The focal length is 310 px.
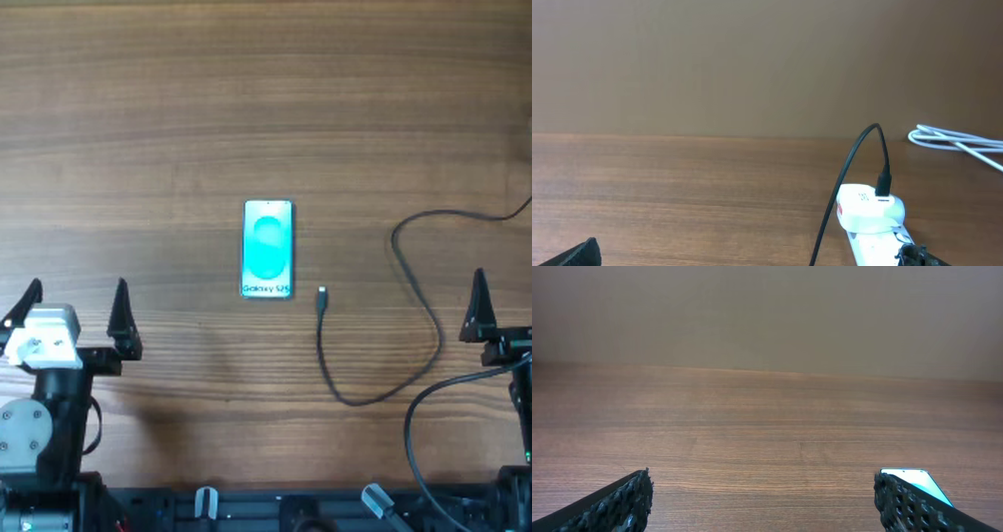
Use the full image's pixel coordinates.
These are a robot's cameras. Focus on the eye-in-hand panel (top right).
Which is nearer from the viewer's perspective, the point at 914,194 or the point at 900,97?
the point at 914,194

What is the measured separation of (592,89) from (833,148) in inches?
19.51

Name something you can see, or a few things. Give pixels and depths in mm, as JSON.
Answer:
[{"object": "strip", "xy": [878, 259], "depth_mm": 316}]

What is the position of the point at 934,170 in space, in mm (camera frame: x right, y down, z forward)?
(290, 65, 549)

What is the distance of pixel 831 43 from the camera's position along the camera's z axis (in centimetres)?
58.6

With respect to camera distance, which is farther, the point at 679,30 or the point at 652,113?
the point at 652,113

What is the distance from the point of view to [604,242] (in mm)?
348

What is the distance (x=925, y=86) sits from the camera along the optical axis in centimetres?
62.7

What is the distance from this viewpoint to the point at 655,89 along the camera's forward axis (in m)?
0.606

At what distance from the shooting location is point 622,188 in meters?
0.451

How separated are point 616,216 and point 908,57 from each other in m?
0.570

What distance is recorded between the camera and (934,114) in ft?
2.136

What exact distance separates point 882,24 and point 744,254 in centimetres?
46.9

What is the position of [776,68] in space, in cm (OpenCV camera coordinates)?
(1.7, -12.4, 59.9)

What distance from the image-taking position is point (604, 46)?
0.570 m

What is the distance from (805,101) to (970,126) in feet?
1.160

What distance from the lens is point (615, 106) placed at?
0.617 metres

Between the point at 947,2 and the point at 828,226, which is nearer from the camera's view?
the point at 828,226
